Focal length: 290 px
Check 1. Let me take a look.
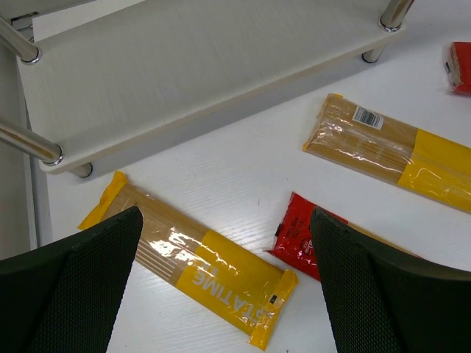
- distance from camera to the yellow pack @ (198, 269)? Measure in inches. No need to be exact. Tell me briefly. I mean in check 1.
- Maybe 14 inches.
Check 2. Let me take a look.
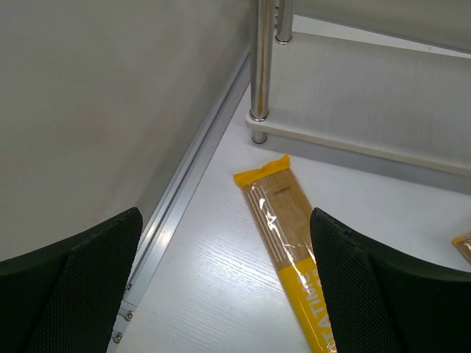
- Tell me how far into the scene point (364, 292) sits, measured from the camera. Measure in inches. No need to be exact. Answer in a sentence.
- The camera is 3 inches from point (364, 292).
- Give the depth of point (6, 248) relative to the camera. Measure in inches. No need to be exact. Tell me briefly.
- Depth: 10 inches.
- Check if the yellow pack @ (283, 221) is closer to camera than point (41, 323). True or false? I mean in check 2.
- false
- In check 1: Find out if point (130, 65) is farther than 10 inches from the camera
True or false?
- true
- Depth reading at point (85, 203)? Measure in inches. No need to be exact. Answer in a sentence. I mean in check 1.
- The camera is 16 inches from point (85, 203).
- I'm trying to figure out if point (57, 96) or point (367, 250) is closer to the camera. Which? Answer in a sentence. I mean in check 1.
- I'd say point (367, 250).
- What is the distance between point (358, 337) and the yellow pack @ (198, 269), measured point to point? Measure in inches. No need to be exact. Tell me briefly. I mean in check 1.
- Looks like 11 inches.
